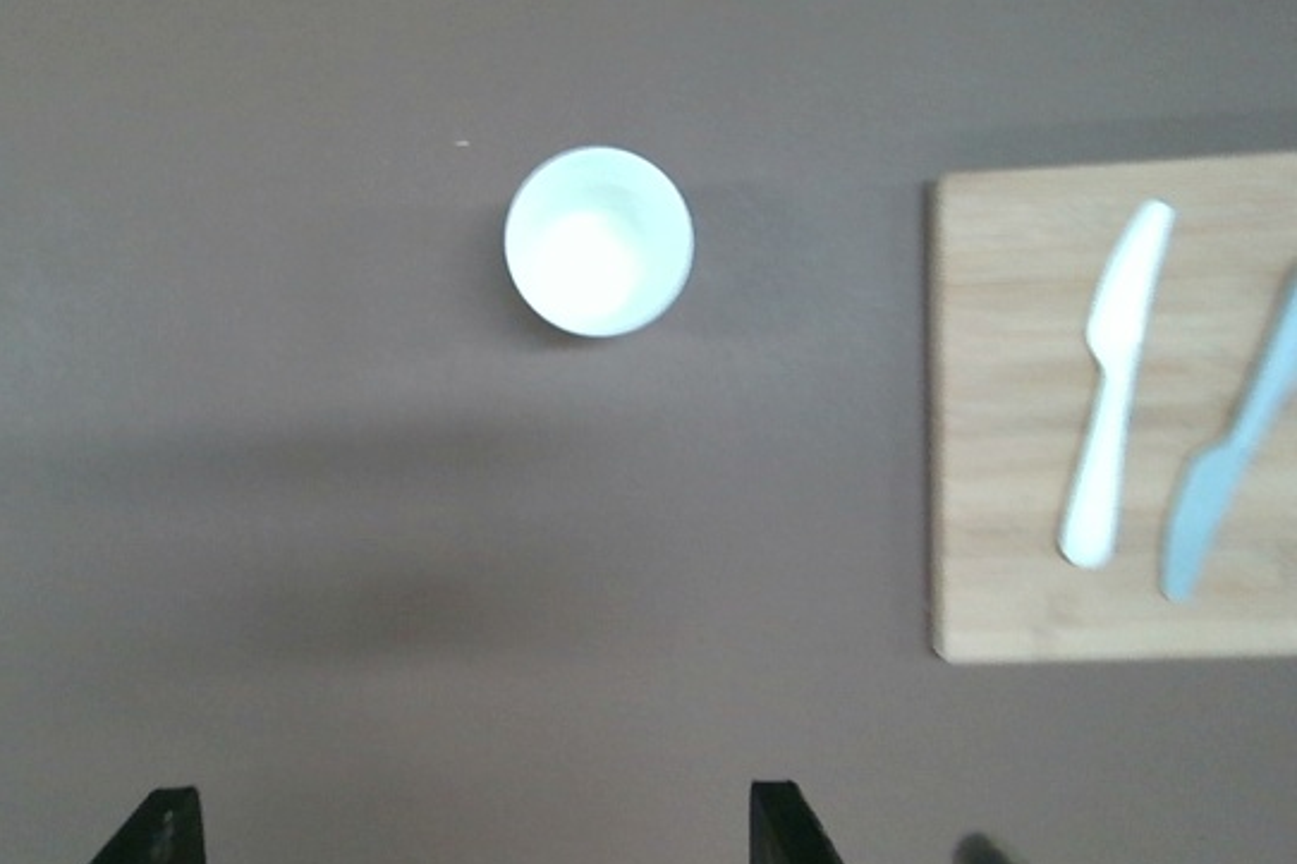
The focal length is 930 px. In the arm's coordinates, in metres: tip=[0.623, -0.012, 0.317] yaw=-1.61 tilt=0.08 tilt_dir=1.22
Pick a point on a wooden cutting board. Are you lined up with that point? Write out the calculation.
Wooden cutting board: at (1023, 235)
Going straight down, the gripper lands at: (559, 520)
Error right in the image ≈ 0.223 m
Error up in the image ≈ 0.140 m
Image right, in the arm's axes = (cos(yaw), sin(yaw)) = (cos(-1.61), sin(-1.61)) = (-0.039, -0.999)
Image up, in the arm's axes = (-sin(yaw), cos(yaw)) = (0.999, -0.039)
Move = error right × image right + error up × image up = 0.223 × (-0.039, -0.999) + 0.140 × (0.999, -0.039) = (0.131, -0.228) m
New position = tip + move = (0.623, -0.012) + (0.131, -0.228) = (0.754, -0.240) m
Distance to move = √(0.131² + (-0.228)²) = 0.263 m
Lined up (within 0.02 m)? 0.263 ≥ 0.02, so no
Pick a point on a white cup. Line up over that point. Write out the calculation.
White cup: at (597, 228)
Going straight down, the gripper lands at: (559, 520)
Error right in the image ≈ 0.019 m
Error up in the image ≈ 0.143 m
Image right, in the arm's axes = (cos(yaw), sin(yaw)) = (cos(-1.61), sin(-1.61)) = (-0.039, -0.999)
Image up, in the arm's axes = (-sin(yaw), cos(yaw)) = (0.999, -0.039)
Move = error right × image right + error up × image up = 0.019 × (-0.039, -0.999) + 0.143 × (0.999, -0.039) = (0.142, -0.025) m
New position = tip + move = (0.623, -0.012) + (0.142, -0.025) = (0.765, -0.037) m
Distance to move = √(0.142² + (-0.025)²) = 0.144 m
Already lined up (within 0.02 m)? 0.144 ≥ 0.02, so no
